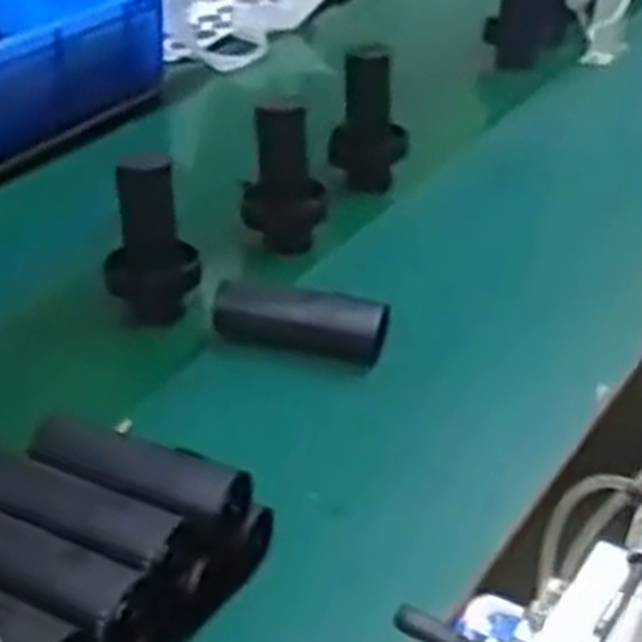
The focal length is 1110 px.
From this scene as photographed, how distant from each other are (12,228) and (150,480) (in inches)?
30.53

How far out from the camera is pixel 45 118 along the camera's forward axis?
1597mm

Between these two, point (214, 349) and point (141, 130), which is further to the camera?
point (141, 130)

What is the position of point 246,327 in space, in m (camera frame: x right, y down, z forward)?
(-0.073, 0.007, 1.075)

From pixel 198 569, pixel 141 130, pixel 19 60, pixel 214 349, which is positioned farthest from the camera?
pixel 141 130

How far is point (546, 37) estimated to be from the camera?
1855 millimetres

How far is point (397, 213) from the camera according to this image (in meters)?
1.428

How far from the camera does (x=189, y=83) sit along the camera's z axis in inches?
69.57

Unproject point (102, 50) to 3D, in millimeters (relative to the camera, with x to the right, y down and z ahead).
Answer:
(-323, -395, 1646)

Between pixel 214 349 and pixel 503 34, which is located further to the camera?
pixel 503 34

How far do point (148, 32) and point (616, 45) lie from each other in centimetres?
70.6

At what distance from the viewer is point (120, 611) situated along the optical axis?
664mm

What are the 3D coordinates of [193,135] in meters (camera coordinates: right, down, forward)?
(-0.207, -0.295, 1.801)

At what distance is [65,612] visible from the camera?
0.641 meters

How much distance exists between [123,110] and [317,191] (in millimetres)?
556

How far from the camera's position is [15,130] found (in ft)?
5.087

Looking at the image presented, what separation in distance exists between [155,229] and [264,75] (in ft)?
2.985

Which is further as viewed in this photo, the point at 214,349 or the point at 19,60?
the point at 19,60

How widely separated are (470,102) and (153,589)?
133.3 cm

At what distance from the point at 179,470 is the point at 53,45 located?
987mm

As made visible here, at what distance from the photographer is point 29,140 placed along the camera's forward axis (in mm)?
1587

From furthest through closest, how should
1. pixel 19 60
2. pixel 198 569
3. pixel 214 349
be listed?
1. pixel 19 60
2. pixel 214 349
3. pixel 198 569

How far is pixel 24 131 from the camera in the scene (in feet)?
5.153
